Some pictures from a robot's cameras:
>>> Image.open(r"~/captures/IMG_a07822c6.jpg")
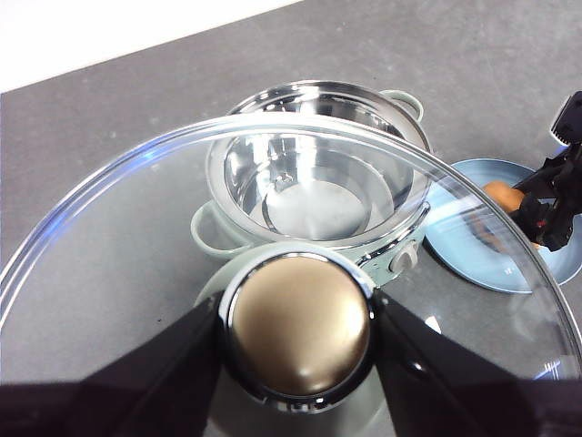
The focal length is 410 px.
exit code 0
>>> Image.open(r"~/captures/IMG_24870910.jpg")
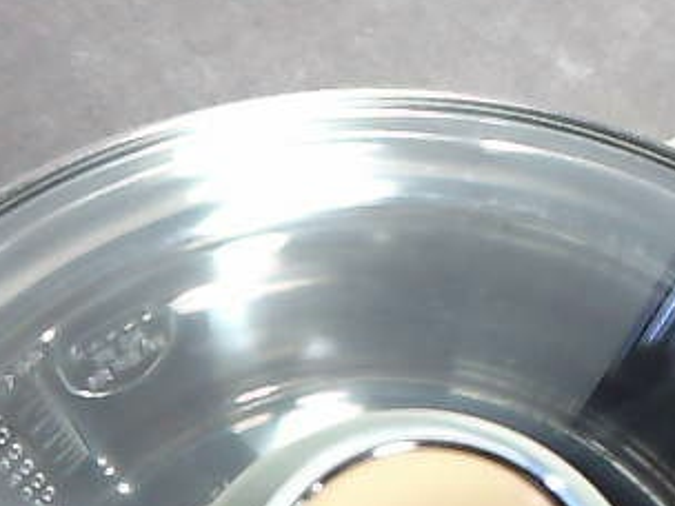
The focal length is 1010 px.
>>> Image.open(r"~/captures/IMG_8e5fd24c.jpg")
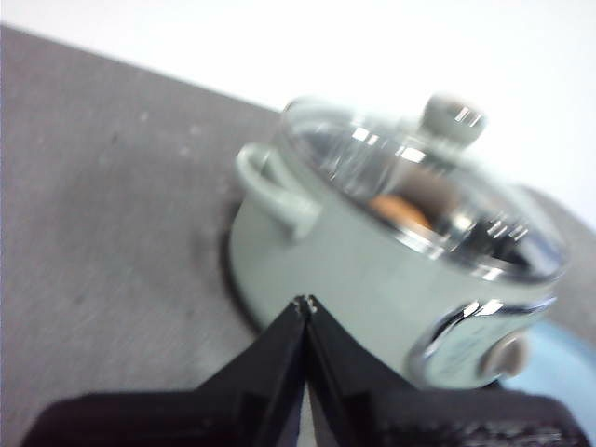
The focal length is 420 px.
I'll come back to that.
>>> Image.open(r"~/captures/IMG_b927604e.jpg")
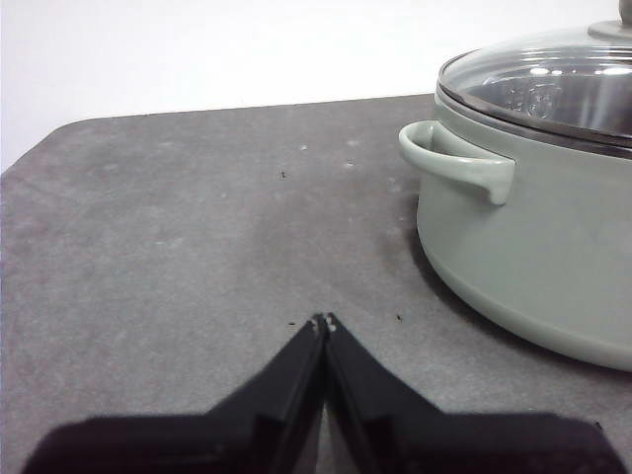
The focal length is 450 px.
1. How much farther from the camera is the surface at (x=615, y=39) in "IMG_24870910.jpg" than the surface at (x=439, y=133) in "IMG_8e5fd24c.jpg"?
11.1 centimetres
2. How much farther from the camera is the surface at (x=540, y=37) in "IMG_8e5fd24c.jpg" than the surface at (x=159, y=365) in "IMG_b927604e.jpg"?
53.1 centimetres
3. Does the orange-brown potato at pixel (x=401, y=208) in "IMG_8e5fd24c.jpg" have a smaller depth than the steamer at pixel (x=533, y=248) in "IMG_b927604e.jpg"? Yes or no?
No
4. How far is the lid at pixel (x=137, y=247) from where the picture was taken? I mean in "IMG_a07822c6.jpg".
Roughly 53.4 centimetres
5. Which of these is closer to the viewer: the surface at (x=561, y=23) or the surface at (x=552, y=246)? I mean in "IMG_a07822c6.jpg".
The surface at (x=552, y=246)
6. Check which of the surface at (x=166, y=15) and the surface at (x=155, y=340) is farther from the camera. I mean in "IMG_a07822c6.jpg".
The surface at (x=166, y=15)
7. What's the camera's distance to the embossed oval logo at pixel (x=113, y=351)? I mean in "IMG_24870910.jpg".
Roughly 18.7 centimetres
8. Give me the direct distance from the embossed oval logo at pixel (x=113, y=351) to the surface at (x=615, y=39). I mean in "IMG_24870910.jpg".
Roughly 29.3 centimetres
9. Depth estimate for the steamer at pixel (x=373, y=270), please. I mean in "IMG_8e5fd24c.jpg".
Roughly 24.4 centimetres
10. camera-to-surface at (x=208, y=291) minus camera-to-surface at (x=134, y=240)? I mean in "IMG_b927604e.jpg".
Roughly -6.8 centimetres
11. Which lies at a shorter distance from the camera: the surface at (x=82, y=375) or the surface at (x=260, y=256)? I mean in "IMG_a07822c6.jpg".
The surface at (x=260, y=256)
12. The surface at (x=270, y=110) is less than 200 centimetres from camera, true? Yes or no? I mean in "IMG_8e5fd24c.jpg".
Yes
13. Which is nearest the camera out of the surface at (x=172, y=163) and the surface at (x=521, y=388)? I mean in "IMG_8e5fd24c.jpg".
The surface at (x=521, y=388)
